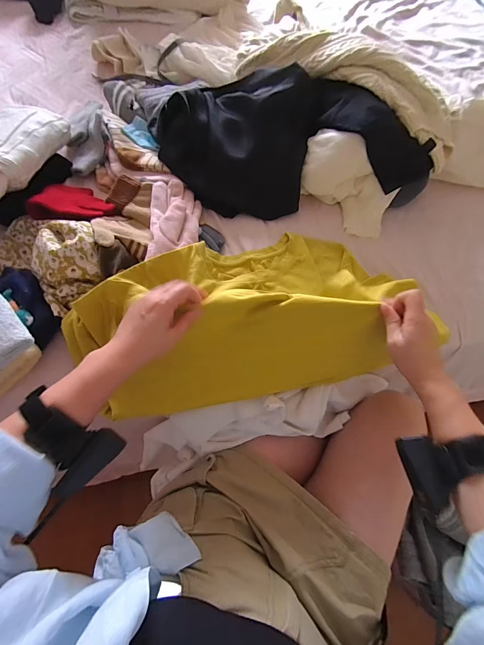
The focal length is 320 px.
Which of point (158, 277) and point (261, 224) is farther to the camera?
point (261, 224)

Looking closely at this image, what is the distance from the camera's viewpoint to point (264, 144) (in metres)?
0.59

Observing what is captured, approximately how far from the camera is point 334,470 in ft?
1.64

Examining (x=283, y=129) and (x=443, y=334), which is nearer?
(x=443, y=334)

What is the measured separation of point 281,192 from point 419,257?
11.07 inches

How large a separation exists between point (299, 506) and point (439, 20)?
143.3 cm

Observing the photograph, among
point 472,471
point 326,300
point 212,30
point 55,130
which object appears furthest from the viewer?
point 212,30

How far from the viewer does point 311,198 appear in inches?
25.19

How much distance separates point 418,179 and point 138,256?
510 millimetres

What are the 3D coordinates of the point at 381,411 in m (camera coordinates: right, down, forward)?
(0.220, 0.141, 0.505)

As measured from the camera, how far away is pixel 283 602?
0.35 meters

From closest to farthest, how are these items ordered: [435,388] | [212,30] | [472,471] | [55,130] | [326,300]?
[472,471] → [435,388] → [326,300] → [55,130] → [212,30]

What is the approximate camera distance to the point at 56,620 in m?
0.20

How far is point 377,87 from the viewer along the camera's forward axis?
54.8 cm

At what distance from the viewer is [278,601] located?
0.35 metres

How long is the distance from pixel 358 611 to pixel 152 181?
71.8 cm

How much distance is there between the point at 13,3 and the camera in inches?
35.22

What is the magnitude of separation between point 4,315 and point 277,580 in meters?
0.47

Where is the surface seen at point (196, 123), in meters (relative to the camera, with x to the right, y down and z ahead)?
(-0.085, -0.369, 0.595)

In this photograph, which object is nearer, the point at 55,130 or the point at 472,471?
the point at 472,471

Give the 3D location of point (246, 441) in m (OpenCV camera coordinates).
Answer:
(0.008, 0.191, 0.510)

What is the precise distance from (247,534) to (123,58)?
1.00 m

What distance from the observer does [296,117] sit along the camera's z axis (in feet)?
1.94
